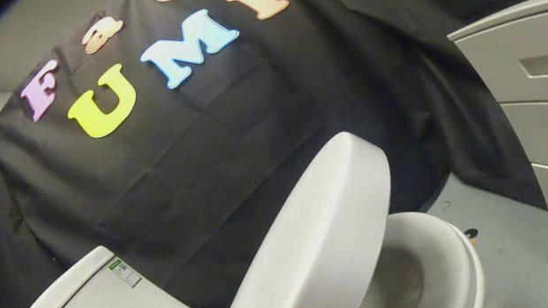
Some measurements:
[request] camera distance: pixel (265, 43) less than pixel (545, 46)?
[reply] Nope
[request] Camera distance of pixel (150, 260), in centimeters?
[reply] Around 95.9 centimeters
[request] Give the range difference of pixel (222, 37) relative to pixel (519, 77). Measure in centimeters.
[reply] Around 88.1 centimeters
